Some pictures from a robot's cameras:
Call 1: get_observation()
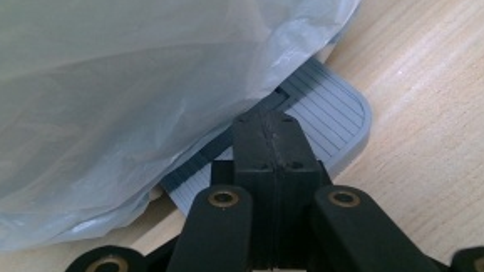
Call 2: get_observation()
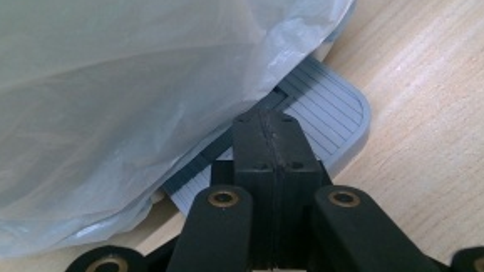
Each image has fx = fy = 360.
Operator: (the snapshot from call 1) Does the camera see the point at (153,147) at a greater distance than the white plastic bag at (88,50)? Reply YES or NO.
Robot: YES
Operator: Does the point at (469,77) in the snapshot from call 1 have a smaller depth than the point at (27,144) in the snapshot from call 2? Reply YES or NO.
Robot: NO
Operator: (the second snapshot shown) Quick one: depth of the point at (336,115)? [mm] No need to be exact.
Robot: 117 mm
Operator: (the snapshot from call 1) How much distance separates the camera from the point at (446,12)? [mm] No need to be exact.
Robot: 139 mm
